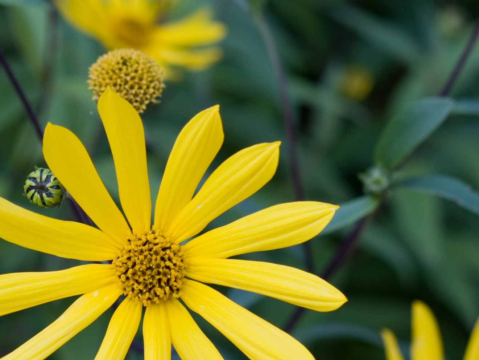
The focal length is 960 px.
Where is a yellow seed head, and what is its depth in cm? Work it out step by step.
Position in the image: (128, 77)
Opposite edges: (89, 67), (163, 87)
Span in the image = √((163 − 89)² + (87 − 67)²) = 77 px
True span ≈ 1.4 cm
Depth = focal length × true span / span in the image = 960 × 1.4 / 77 = 17.5 cm
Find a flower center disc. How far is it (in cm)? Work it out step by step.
Position in the image: (150, 268)
Opposite edges: (135, 235), (165, 300)
Span in the image = √((165 − 135)² + (300 − 235)²) = 72 px
True span ≈ 1.4 cm
Depth = focal length × true span / span in the image = 960 × 1.4 / 72 = 18.7 cm
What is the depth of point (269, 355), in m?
0.17
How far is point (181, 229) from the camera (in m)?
0.18
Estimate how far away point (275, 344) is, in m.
0.17
